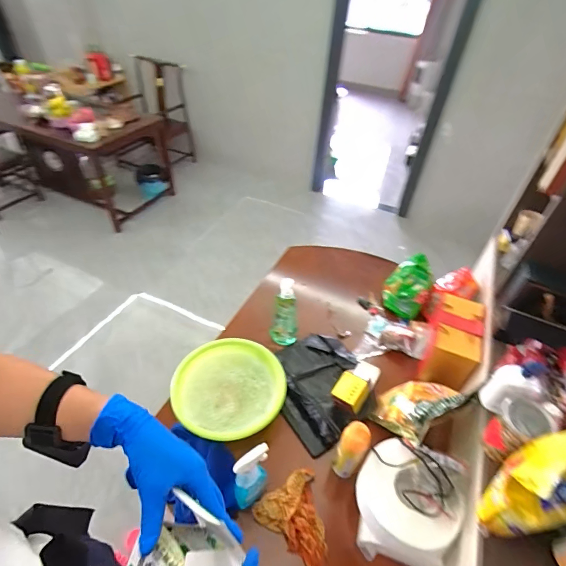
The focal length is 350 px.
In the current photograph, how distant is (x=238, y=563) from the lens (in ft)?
1.15

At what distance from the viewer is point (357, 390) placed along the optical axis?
42.10 inches

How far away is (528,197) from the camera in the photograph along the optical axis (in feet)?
4.20

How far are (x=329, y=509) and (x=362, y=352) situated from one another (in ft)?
1.68

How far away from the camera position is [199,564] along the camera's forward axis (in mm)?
325

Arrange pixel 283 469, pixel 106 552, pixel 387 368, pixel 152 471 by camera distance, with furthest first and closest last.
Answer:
pixel 387 368, pixel 283 469, pixel 106 552, pixel 152 471

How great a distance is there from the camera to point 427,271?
132.7cm

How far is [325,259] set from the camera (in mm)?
1717

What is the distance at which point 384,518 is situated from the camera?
0.82 metres

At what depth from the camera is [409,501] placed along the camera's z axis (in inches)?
31.99

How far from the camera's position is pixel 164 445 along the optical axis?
38.2 centimetres

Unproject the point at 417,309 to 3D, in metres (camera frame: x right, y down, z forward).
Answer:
(0.508, 0.101, 1.342)

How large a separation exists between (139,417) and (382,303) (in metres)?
1.18

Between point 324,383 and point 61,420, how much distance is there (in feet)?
2.97

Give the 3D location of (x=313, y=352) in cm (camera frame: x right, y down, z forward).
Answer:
(10.9, 24.7, 126.1)

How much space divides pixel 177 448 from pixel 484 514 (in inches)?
25.50

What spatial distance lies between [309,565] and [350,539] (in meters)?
0.14

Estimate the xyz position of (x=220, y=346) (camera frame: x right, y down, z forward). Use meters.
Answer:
(-0.203, 0.207, 1.154)

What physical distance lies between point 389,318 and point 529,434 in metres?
0.73

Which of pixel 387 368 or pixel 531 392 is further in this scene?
pixel 387 368

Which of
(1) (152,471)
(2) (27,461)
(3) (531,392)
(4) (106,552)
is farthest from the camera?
(2) (27,461)

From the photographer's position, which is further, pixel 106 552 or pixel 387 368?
pixel 387 368
